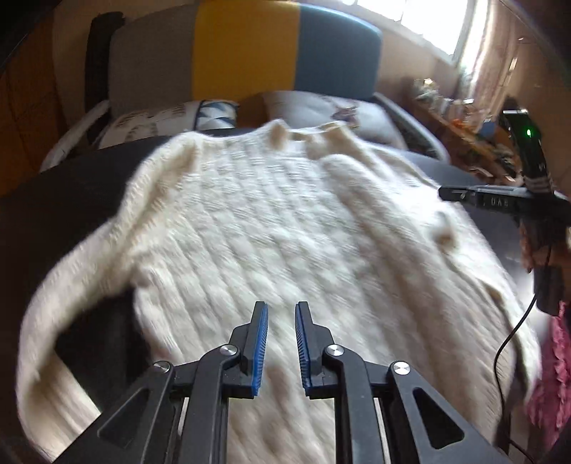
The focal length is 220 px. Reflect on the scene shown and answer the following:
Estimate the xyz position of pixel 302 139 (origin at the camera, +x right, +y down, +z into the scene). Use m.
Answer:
(0.032, -0.153, 0.283)

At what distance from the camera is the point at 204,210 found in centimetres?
20.6

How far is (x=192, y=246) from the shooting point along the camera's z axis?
180 millimetres

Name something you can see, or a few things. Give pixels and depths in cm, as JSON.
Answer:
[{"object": "sweater", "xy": [271, 228], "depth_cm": 19.9}]

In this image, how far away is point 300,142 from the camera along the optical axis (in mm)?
282

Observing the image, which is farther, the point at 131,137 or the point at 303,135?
the point at 131,137

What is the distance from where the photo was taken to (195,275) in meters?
0.16

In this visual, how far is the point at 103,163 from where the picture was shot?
27.7 cm

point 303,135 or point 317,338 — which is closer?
point 317,338

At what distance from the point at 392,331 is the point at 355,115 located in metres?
0.73

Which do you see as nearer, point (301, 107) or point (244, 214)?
point (244, 214)

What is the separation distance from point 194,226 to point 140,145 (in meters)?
0.26

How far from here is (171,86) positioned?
1.909 ft

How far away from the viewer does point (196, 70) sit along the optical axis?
562mm

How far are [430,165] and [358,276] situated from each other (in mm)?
410

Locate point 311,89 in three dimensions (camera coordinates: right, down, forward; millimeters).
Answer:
(121, -616, 691)

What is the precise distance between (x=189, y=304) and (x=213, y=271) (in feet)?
0.11

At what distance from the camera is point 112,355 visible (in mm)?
134
